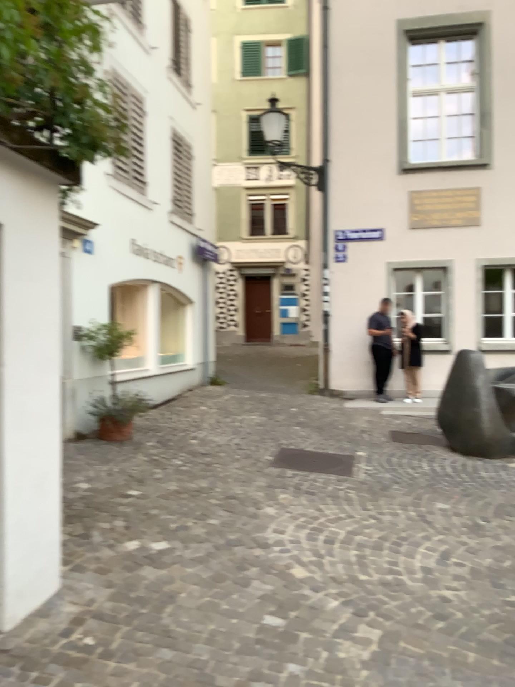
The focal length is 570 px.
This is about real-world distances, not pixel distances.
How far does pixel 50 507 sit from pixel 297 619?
135 cm

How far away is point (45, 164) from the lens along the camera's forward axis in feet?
8.94

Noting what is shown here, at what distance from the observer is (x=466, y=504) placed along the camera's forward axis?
486 cm

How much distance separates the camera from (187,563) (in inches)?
130

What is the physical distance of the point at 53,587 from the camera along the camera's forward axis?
2854 millimetres

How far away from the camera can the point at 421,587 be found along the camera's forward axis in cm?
332

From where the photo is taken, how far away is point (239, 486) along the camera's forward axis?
4.84 meters

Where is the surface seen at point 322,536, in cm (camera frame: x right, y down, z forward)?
(44, 134, 391)

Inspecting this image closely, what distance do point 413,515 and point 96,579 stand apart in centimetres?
256

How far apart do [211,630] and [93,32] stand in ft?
9.38

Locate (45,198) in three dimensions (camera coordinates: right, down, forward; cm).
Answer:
(-104, -69, 276)

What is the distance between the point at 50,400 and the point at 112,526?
1.35 m

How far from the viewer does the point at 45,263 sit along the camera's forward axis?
109 inches

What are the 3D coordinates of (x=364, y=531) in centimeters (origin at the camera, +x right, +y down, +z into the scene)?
(76, 137, 409)

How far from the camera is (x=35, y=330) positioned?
106 inches

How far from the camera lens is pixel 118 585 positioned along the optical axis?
9.84 ft

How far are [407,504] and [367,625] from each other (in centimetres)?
204
